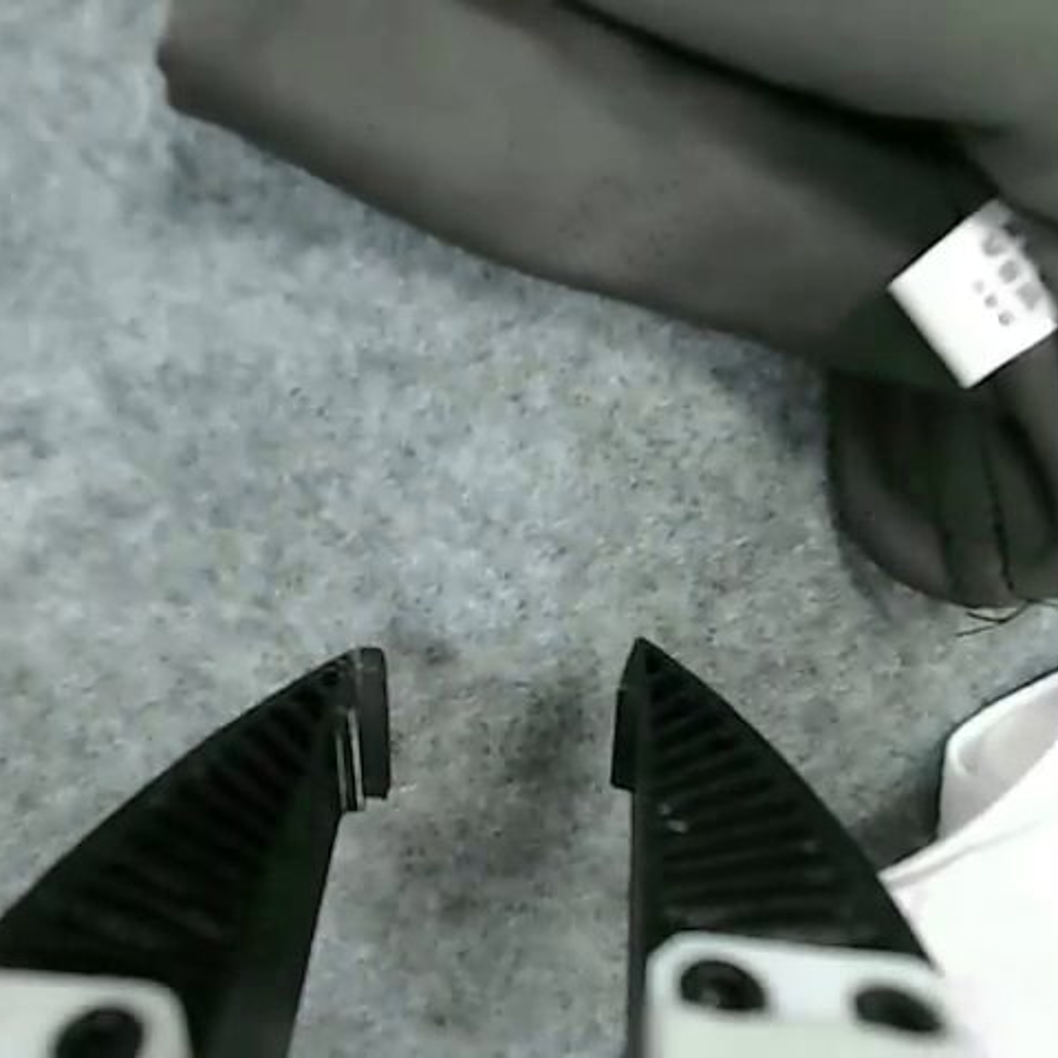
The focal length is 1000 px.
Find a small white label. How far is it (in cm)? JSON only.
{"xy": [975, 294], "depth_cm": 10.2}
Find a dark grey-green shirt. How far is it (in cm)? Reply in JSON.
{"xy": [631, 155], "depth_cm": 10.4}
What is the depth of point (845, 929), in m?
0.081
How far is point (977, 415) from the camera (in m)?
0.118
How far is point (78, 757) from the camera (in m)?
0.126
